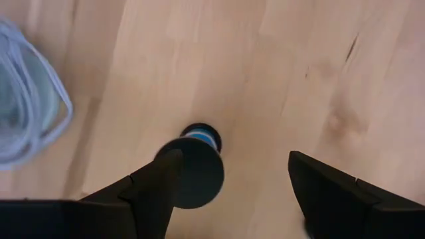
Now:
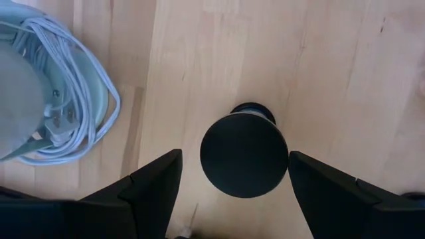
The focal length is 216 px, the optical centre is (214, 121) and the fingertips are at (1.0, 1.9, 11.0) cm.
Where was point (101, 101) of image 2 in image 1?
[51, 108]
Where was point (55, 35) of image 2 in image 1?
[6, 38]
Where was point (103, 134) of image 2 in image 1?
[48, 142]
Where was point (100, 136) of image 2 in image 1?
[45, 144]
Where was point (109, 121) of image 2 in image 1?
[58, 129]
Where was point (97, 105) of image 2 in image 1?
[45, 113]
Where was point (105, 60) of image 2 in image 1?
[60, 67]
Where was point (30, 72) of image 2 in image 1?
out of view
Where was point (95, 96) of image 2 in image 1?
[45, 103]
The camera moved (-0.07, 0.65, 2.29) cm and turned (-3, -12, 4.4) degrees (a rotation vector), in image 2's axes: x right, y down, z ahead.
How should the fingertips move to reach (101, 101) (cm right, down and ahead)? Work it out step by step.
Match in image 1: (51, 108)
Lens distortion: small, but there's too little parallax to triangulate reliably
Estimated depth ≈ 22.3 cm
Right of the camera = (x − centre x) × depth / focal length = (101 − 214) × 22.3 / 216 = -11.7 cm
Down from the camera = (y − centre y) × depth / focal length = (101 − 121) × 22.3 / 216 = -2.1 cm
Offset = (right, down, depth) − fingertips = (-11.7, -2.1, 22.3) − (1.0, 1.9, 11.0) = (-12.7, -4.0, 11.3) cm
Between the fingers? no
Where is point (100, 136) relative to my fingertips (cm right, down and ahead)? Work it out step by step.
Match in image 1: (45, 144)
Lens distortion: small, but there's too little parallax to triangulate reliably
Estimated depth ≈ 23.4 cm
Right of the camera ≈ -12.5 cm
Down from the camera ≈ 1.6 cm
Offset = (right, down, depth) − fingertips = (-12.5, 1.6, 23.4) − (1.0, 1.9, 11.0) = (-13.5, -0.3, 12.4) cm
Between the fingers? no
